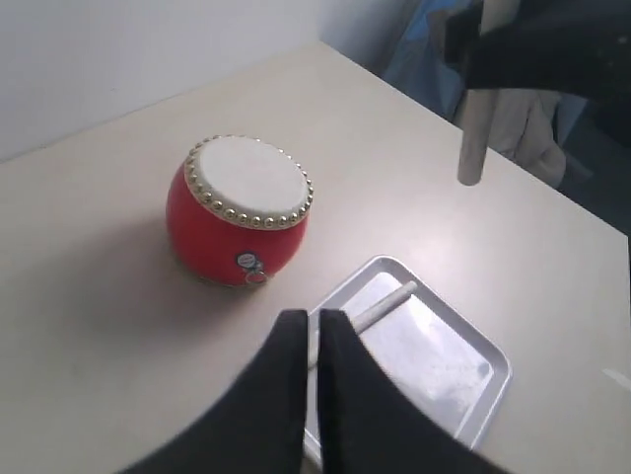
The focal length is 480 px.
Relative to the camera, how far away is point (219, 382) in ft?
1.362

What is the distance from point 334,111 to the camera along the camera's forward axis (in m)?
0.828

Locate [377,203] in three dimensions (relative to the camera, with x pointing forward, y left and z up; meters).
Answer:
(0.683, -0.089, 0.016)

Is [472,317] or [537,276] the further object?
[537,276]

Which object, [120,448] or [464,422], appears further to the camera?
[464,422]

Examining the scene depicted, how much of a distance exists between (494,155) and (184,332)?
71.3cm

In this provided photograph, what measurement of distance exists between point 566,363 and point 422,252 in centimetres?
21.3

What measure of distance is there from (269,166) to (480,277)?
344 millimetres

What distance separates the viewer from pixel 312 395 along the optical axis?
110mm

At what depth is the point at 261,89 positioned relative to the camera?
2.599ft

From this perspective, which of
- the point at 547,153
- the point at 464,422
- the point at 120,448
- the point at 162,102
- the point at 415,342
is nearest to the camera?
the point at 120,448

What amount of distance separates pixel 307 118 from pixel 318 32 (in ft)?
1.023

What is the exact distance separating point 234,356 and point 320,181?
30.4 centimetres

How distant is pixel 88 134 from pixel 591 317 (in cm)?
69.6

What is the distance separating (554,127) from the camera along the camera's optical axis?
208.7cm

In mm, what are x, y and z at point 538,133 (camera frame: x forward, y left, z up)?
(1409, -648, 234)

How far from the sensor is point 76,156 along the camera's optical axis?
0.540m

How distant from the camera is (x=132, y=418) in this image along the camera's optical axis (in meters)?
0.371

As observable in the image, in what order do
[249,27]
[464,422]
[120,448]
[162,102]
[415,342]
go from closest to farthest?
[120,448] < [464,422] < [415,342] < [162,102] < [249,27]

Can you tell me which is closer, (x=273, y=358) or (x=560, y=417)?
(x=273, y=358)

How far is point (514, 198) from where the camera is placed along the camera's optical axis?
2.758 ft

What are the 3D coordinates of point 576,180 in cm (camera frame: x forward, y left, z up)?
(146.5, -78.5, 10.4)

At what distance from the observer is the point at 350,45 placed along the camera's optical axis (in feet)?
3.986
